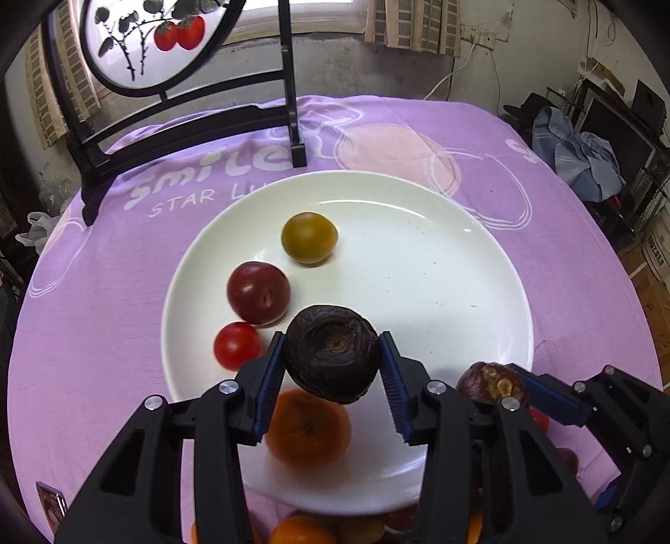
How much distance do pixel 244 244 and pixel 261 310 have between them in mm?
75

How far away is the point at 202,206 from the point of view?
0.242 m

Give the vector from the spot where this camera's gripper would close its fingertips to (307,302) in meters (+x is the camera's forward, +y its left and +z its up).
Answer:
(0.052, 0.017, 0.016)

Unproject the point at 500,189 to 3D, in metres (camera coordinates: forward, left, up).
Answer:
(0.258, -0.211, 0.107)

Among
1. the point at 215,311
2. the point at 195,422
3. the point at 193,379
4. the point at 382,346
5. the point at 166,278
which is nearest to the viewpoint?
the point at 195,422

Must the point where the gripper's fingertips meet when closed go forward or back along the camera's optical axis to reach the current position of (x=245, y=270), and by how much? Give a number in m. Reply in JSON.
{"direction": "forward", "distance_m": 0.020}

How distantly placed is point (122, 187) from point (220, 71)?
0.664m

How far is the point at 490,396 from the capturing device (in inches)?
3.51

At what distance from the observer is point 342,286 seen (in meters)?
0.191

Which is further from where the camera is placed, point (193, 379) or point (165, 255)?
point (165, 255)

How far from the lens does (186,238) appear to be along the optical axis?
0.726 feet

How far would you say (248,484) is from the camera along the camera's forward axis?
0.091 metres

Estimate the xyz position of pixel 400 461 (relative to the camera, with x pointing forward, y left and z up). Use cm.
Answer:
(11.8, -4.0, -10.9)

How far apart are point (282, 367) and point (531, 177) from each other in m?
0.409

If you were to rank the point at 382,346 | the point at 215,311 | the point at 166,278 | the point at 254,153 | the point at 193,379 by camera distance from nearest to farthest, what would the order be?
the point at 382,346 → the point at 193,379 → the point at 215,311 → the point at 166,278 → the point at 254,153

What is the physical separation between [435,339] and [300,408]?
106mm

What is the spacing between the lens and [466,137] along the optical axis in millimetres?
321

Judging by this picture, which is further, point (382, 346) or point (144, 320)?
point (144, 320)

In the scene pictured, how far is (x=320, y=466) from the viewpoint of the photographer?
102 millimetres

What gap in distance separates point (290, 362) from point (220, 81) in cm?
33.2

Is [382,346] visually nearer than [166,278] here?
Yes

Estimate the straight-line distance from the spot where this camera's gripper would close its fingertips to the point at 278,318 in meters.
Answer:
0.046

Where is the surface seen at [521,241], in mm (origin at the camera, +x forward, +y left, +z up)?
(216, -201, 36)

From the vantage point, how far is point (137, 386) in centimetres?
14.5

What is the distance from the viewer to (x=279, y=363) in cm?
10.2

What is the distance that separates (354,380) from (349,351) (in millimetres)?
12

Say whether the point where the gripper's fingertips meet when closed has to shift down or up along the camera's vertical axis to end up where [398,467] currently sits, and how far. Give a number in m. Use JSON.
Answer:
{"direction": "down", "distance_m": 0.076}
